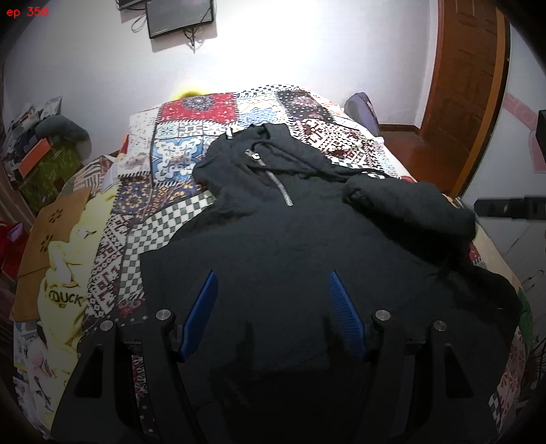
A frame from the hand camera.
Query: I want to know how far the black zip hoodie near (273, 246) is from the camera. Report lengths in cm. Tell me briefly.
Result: Depth: 26.7cm.
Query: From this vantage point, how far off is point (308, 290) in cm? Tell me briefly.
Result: Depth: 22.4cm.
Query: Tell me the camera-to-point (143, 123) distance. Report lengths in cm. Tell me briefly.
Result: Roughly 46.7cm from the viewpoint.
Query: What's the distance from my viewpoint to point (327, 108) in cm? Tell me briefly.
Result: Roughly 58.6cm from the viewpoint.
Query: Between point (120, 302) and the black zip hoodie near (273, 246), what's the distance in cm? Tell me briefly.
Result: Best guess: 26.8cm.
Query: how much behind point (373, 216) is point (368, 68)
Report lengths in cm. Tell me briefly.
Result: Around 89.6cm deeper.
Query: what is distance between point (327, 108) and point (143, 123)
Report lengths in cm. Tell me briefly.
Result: ~55.9cm
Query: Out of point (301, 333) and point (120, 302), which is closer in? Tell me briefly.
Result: The closer one is point (301, 333).
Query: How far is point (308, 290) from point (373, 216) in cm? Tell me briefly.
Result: ~14.7cm
